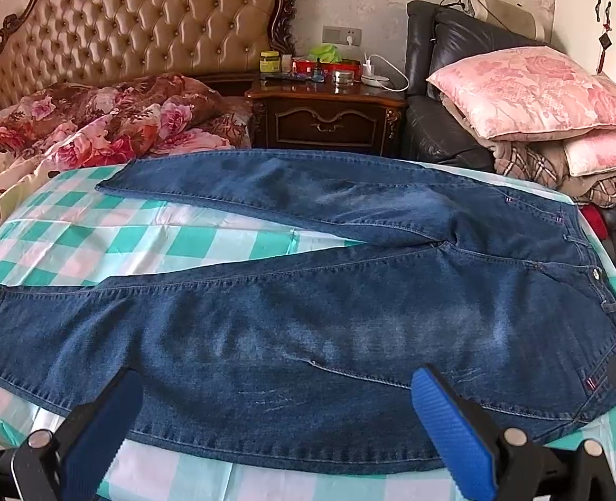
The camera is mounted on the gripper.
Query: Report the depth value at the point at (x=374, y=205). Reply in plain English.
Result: The point at (x=374, y=205) appears at a camera distance of 0.485 m.
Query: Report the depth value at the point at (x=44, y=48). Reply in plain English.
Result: The point at (x=44, y=48) appears at a camera distance of 1.121 m.
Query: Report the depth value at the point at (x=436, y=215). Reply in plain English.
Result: The point at (x=436, y=215) appears at a camera distance of 0.405 m.
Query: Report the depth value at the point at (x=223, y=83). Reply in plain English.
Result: The point at (x=223, y=83) appears at a camera distance of 1.359 m.
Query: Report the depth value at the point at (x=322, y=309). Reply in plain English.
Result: The point at (x=322, y=309) appears at a camera distance of 0.339 m.
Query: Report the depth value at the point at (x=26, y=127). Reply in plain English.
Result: The point at (x=26, y=127) appears at a camera distance of 0.974 m.
